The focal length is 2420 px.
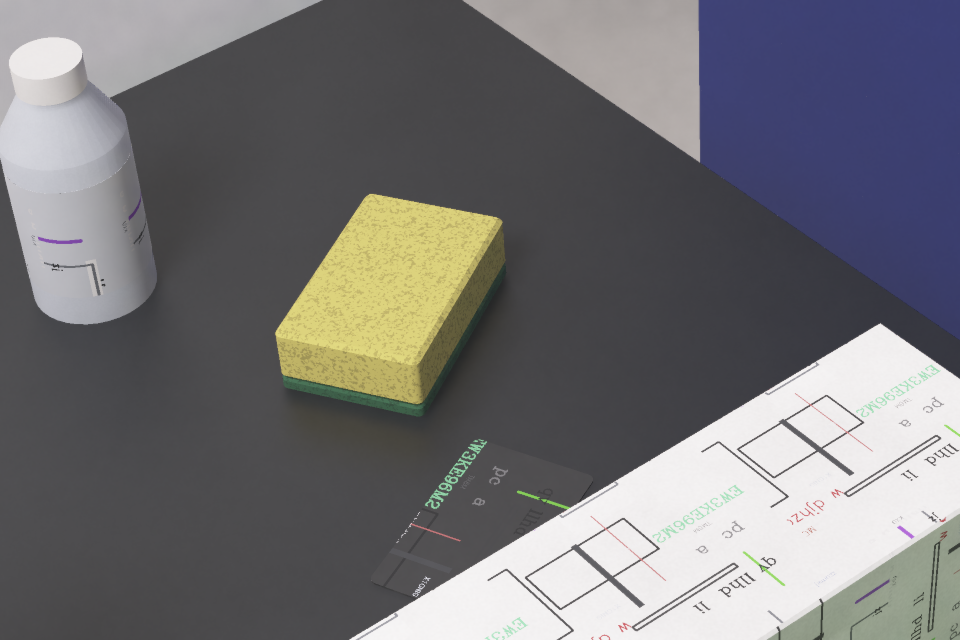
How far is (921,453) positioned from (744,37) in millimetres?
864

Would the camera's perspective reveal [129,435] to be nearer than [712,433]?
No

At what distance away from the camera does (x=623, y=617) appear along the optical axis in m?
0.528

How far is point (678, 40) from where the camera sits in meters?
2.439

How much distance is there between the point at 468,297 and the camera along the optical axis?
1.009 metres

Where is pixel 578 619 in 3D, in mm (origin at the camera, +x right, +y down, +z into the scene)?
(22, 65, 529)

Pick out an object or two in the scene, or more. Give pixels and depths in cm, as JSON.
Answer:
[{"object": "bottle", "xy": [74, 188], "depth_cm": 99.8}, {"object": "sponge", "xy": [392, 304], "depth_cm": 99.3}]

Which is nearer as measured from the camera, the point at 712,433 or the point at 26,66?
the point at 712,433

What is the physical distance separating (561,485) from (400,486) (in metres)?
0.064

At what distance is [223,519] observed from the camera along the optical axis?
949 mm

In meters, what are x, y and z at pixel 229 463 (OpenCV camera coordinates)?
(-0.101, 0.058, 0.973)

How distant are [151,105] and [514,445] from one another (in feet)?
0.992

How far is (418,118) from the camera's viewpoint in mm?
1143

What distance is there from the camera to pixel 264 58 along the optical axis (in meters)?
1.190

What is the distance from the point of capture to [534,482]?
95.2 cm

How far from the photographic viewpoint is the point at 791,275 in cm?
103.8

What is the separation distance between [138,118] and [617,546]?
0.660 meters

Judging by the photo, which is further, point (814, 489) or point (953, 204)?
point (953, 204)
